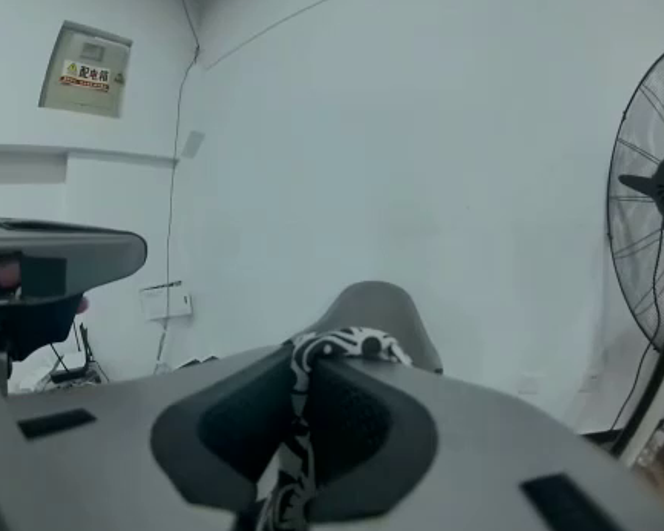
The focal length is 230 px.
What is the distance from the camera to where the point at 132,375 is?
3.476 ft

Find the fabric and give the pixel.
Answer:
(295, 471)

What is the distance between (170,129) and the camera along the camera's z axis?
43.10 inches

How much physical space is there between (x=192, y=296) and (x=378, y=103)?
161.9 cm

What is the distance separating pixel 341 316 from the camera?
87.9 centimetres

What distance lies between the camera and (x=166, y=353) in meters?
1.245

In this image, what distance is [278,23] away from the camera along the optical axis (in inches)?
33.75

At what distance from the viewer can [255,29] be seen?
90.7 cm

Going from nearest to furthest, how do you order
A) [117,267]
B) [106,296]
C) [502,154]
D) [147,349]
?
[117,267], [502,154], [106,296], [147,349]

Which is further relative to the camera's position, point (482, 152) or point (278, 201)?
point (278, 201)

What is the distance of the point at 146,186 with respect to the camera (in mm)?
1063

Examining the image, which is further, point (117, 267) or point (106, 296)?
point (106, 296)

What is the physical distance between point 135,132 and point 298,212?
3.669ft

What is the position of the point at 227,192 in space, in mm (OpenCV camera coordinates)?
(-589, -409, 1178)

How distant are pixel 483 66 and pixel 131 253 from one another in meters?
1.129

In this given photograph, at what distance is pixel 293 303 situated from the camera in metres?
1.115

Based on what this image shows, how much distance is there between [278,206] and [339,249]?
1.216 ft

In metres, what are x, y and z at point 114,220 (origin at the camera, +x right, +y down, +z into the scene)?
(-1.202, -0.216, 0.930)
